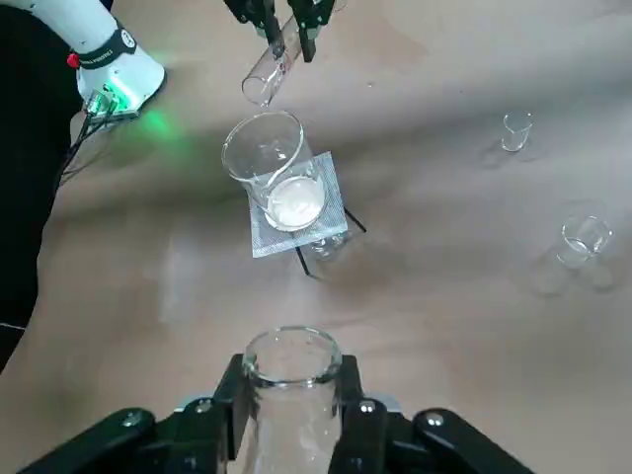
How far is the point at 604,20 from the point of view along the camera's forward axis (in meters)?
0.627

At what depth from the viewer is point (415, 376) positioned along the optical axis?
491mm

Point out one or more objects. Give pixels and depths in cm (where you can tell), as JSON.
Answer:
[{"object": "conical flask", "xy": [292, 394], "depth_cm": 13.4}, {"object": "beaker stand", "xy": [267, 237]}, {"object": "glass vessel", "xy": [277, 168]}]

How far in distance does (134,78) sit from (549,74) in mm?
836

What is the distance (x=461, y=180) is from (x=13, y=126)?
0.913 meters

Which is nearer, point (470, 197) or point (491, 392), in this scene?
point (491, 392)

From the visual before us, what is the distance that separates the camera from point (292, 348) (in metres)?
0.152

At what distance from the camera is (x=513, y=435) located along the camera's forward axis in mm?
434

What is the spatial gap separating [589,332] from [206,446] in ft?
1.682

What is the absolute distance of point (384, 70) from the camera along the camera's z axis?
28.66 inches

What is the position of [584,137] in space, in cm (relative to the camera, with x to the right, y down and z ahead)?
(39.0, -14.8, 55.5)

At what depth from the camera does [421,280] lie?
1.772 feet

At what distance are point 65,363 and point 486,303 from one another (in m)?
0.700

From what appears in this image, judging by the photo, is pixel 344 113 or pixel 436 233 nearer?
pixel 436 233

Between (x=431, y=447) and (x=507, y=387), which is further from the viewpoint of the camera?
(x=507, y=387)

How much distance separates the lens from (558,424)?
42.6 centimetres

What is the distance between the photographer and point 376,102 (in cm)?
70.0

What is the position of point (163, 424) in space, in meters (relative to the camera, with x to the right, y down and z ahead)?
(-0.044, 0.053, 0.108)
